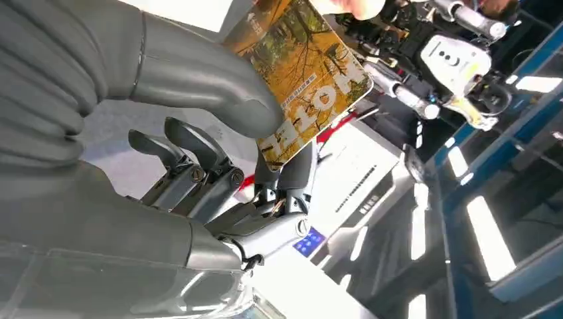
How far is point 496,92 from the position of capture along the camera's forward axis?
1.828 meters

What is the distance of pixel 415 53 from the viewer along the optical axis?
1923 mm

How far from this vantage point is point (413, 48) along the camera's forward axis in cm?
191.6

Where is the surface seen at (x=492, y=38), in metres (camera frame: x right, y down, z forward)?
(1.338, -0.787, 1.808)

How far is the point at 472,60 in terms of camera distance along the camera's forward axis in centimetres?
176.6

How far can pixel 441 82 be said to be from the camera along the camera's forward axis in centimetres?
186.2

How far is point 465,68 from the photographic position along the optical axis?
5.861 feet

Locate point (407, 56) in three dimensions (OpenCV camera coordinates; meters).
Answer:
(0.857, -0.718, 1.952)

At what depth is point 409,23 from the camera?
186.3cm

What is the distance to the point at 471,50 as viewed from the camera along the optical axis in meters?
1.768

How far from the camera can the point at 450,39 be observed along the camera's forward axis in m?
1.817
